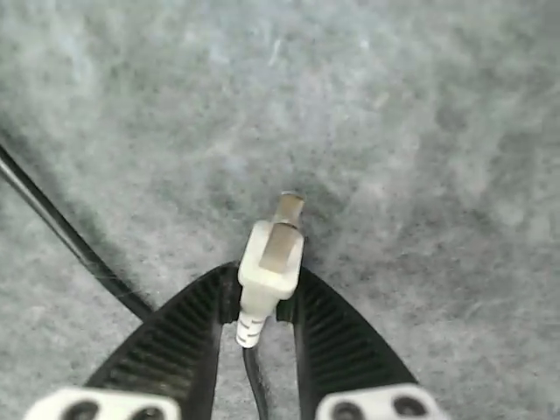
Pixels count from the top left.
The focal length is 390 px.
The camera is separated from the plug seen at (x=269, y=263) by 102 millimetres.
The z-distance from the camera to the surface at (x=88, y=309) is 126 millimetres.
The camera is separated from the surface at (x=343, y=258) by 115 millimetres.
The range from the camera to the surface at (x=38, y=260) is 117 millimetres.
